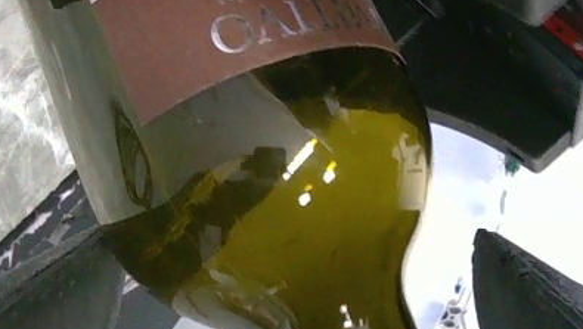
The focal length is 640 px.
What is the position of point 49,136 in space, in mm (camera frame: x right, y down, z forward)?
(-114, -13, 308)

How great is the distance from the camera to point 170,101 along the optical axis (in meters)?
0.112

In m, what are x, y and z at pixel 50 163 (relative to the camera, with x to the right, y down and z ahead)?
(-0.114, -0.001, 0.311)

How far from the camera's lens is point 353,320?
11.1 cm

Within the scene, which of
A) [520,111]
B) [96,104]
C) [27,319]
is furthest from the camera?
[520,111]

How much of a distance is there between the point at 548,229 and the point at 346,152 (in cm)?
88.6

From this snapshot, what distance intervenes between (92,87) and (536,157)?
0.349 feet

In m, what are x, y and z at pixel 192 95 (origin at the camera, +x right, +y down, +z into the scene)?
(-0.017, -0.012, 0.111)

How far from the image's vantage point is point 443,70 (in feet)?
0.556

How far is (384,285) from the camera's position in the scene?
0.114 m

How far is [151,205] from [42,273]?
0.070 ft

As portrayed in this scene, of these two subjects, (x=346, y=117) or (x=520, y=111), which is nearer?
(x=346, y=117)

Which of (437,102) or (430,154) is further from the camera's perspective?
(437,102)

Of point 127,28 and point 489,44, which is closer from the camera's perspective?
point 127,28

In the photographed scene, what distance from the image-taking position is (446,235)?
0.766 m

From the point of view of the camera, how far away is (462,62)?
169mm

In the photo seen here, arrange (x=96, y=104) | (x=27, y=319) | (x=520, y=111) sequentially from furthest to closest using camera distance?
(x=520, y=111)
(x=96, y=104)
(x=27, y=319)

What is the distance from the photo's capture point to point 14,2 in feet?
0.935

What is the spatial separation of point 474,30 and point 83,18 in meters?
0.096

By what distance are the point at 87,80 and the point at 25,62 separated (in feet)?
0.630

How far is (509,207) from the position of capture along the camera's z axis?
0.926 meters

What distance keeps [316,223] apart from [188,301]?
0.095 ft

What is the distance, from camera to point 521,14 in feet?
0.264
